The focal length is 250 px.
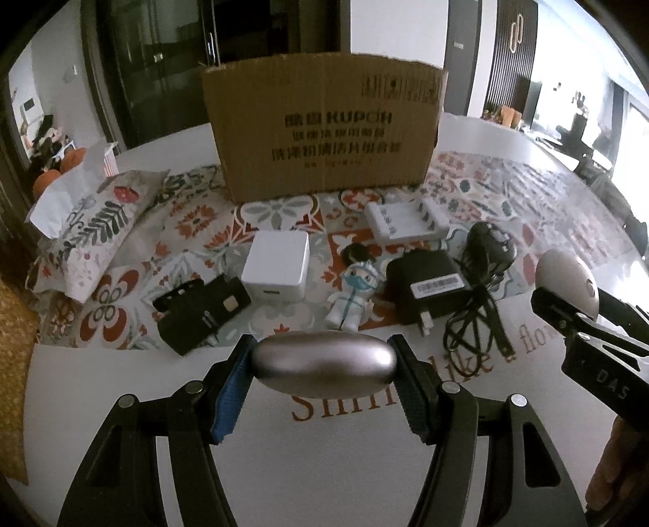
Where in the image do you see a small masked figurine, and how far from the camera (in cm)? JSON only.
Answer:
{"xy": [353, 292], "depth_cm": 16.2}

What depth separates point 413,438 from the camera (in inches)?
4.76

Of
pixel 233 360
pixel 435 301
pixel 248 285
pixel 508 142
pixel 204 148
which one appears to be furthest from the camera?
pixel 508 142

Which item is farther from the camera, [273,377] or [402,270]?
[402,270]

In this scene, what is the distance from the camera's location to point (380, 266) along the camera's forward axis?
0.201 meters

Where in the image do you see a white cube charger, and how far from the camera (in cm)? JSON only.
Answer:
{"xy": [276, 264], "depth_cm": 17.5}

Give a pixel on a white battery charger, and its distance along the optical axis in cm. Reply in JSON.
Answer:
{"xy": [406, 221], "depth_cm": 22.1}

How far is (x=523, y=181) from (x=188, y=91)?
163.3cm

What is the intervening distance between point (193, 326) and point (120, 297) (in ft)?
0.385

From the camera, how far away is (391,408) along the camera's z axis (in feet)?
0.439

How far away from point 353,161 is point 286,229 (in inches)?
3.77

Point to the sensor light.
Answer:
(566, 280)

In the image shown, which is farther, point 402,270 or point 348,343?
point 402,270

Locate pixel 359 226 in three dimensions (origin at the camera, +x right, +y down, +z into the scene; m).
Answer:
(0.036, -0.046, 0.230)

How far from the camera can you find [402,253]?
21.0cm

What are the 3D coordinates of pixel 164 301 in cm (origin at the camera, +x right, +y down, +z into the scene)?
(-12.2, 2.0, 16.6)

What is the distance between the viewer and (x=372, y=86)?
16.5 cm

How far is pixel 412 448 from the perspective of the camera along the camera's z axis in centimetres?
11.7

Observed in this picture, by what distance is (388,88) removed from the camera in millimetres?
168

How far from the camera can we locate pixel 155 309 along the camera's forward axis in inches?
7.03

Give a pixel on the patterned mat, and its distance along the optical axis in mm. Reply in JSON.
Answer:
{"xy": [284, 211], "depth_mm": 246}

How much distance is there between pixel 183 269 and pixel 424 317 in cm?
20.3

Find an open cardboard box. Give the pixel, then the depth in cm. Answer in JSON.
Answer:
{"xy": [325, 130], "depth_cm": 19.8}
